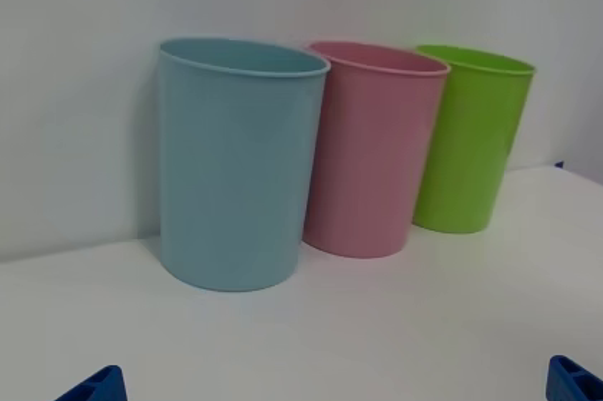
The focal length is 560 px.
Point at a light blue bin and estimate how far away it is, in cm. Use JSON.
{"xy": [237, 145], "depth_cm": 49.5}
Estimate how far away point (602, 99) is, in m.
1.115
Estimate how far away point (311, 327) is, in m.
0.530
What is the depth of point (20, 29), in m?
0.494
